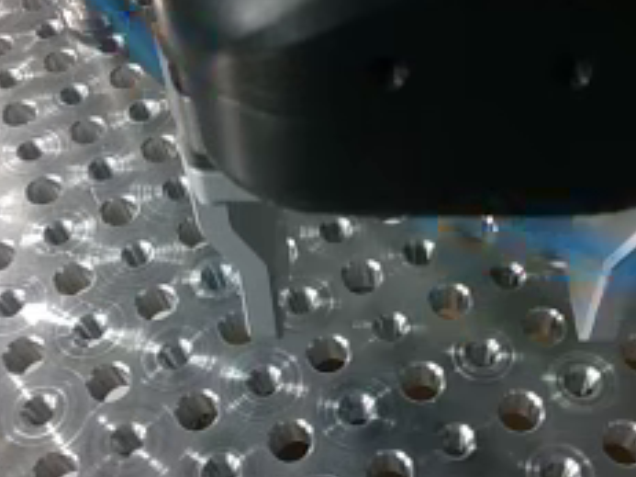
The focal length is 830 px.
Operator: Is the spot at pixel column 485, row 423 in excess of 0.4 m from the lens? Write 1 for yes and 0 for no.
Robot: 0
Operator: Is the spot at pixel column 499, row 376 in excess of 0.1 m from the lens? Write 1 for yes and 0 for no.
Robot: 1
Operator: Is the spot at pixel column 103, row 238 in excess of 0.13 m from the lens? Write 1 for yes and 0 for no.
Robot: 1
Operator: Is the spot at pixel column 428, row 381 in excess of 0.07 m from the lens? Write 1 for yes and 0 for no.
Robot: 1
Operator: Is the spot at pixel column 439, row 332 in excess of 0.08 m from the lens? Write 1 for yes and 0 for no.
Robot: 1
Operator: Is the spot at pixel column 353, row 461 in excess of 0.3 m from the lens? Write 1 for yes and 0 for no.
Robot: 0
